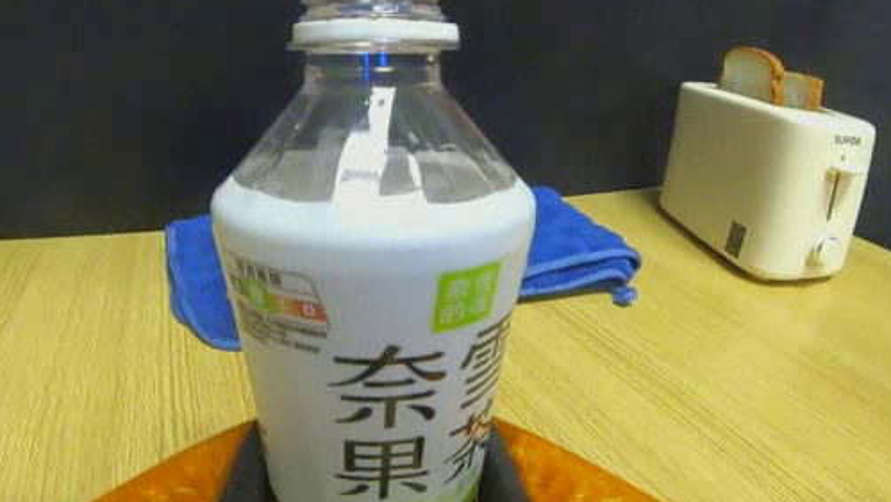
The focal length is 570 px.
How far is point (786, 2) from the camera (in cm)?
54.0
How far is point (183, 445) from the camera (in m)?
0.24
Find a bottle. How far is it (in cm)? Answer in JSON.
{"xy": [374, 209], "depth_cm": 7.9}
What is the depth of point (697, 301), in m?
0.38
